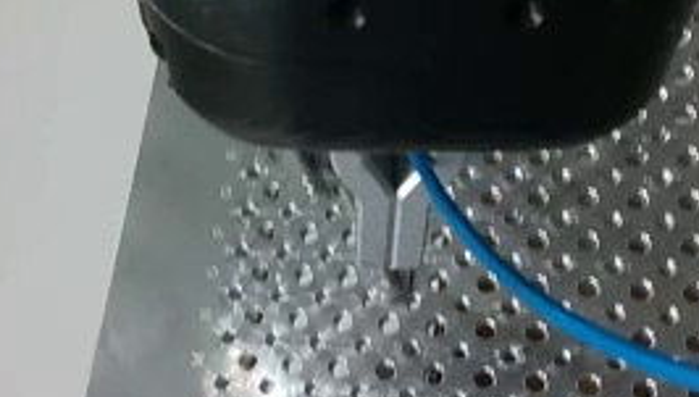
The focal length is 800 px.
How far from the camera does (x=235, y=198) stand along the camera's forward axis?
0.374m

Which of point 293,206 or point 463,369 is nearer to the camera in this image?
point 463,369

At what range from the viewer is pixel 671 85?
0.356 metres

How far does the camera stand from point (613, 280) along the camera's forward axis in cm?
32.8

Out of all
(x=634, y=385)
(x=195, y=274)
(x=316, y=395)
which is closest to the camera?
(x=634, y=385)

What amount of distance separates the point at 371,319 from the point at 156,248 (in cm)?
10.9

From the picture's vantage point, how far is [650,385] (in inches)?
12.26

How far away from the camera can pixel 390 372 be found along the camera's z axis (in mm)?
333

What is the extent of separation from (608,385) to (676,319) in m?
0.038

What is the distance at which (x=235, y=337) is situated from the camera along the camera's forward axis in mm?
349

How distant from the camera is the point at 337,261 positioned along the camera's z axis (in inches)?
13.87

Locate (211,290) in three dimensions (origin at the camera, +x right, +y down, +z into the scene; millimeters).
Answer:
(-62, 42, 359)

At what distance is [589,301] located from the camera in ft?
1.071

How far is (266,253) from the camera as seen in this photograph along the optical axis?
36.0 cm

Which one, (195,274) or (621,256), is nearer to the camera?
(621,256)

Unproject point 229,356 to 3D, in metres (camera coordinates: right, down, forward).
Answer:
(-0.052, 0.069, 0.346)

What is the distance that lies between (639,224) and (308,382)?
0.501 feet

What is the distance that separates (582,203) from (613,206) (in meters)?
0.013

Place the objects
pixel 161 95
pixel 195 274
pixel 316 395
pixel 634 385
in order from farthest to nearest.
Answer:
pixel 161 95 > pixel 195 274 > pixel 316 395 > pixel 634 385

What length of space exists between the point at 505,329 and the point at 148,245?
16.8 centimetres

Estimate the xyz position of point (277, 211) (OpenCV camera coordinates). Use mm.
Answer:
(-33, 6, 367)

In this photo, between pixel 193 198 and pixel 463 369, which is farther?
pixel 193 198

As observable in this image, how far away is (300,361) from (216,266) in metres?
0.060
